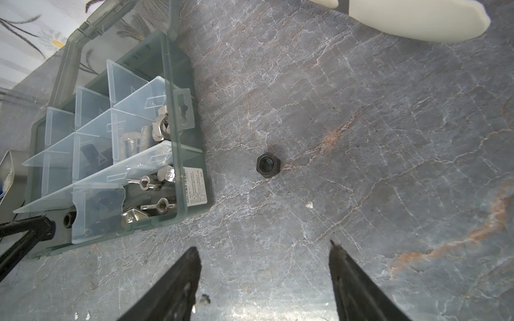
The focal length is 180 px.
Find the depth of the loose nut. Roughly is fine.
7 inches
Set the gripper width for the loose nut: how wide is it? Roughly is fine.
1 inch
